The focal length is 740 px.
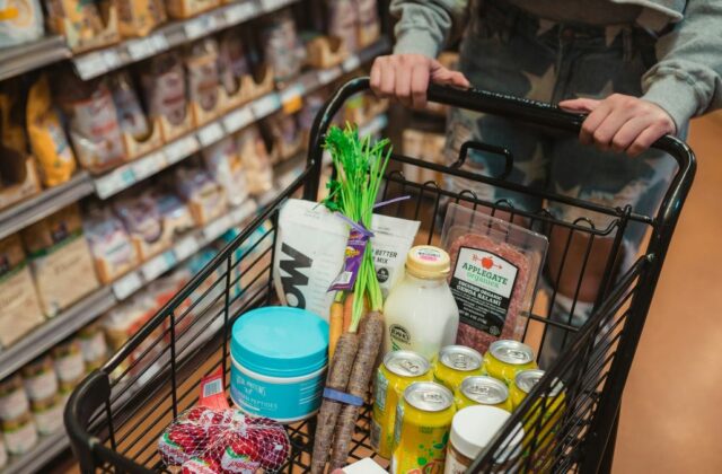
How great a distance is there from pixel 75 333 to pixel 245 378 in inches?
53.8

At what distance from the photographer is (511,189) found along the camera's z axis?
1.23 meters

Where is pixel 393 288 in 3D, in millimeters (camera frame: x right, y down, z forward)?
(51, 82, 1183)

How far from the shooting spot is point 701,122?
510 cm

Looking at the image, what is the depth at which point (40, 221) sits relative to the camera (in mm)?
2006

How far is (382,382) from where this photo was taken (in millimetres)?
1036

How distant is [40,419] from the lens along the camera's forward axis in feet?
7.04

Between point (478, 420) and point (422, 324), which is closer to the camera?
point (478, 420)

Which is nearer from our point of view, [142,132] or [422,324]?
[422,324]

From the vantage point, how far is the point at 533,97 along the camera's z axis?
151 cm

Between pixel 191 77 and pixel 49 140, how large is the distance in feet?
1.89

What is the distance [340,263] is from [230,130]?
140cm

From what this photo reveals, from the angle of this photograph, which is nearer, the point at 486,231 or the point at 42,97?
the point at 486,231

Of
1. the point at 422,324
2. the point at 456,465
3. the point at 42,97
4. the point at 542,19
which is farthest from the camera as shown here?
the point at 42,97

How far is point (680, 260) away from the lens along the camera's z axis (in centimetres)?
333

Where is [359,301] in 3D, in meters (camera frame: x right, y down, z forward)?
(0.00, 0.10, 1.13)

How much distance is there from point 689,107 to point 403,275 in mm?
522

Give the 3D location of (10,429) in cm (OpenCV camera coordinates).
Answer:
(-97, 53, 205)

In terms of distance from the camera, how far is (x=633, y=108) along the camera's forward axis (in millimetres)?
1105

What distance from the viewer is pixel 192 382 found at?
2488mm

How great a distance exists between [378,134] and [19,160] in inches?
80.6

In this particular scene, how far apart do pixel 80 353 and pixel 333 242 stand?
1343mm

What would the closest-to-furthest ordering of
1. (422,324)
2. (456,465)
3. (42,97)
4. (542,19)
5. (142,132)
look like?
(456,465)
(422,324)
(542,19)
(42,97)
(142,132)
